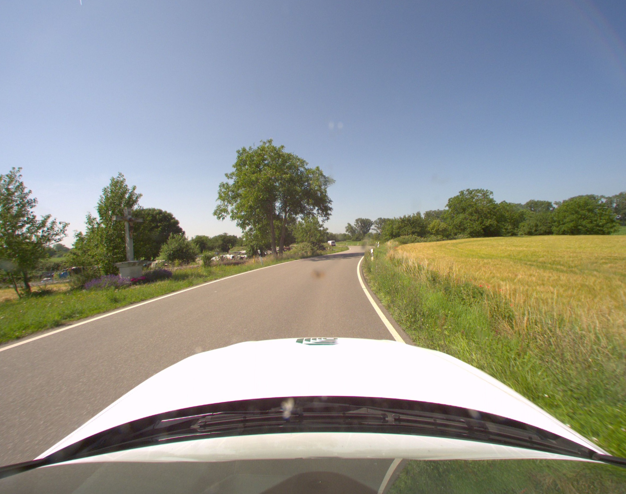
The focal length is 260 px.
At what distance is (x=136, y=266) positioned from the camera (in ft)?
40.3

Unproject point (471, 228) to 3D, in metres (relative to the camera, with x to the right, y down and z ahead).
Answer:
(38.00, -4.38, 61.52)

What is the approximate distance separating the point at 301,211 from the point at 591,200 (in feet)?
240

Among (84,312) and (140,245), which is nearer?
(84,312)

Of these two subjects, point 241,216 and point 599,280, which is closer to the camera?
point 599,280

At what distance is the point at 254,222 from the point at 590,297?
2635cm

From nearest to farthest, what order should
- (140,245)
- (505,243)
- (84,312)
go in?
1. (84,312)
2. (140,245)
3. (505,243)

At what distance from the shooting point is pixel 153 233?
13.9 metres

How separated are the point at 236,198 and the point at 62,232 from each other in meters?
16.0

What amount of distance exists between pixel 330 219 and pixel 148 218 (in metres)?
19.8

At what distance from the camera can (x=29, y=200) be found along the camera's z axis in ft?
36.2

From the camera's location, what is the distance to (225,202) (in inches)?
1046

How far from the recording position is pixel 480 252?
26782mm

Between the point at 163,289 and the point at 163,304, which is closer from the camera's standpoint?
the point at 163,304

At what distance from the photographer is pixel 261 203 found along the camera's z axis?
26517 millimetres

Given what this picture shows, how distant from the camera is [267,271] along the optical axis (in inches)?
520

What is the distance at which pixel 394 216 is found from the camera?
65.9 metres

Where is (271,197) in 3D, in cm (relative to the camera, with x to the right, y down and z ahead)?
(-415, -483, 2496)

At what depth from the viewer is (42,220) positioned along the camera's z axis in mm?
12928

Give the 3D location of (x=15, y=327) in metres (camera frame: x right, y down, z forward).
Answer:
(-5.14, 1.37, 4.44)

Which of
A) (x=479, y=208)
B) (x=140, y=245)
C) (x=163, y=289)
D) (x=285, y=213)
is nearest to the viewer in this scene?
(x=163, y=289)

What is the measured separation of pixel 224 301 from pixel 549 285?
1076 cm

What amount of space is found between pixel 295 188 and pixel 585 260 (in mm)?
20970
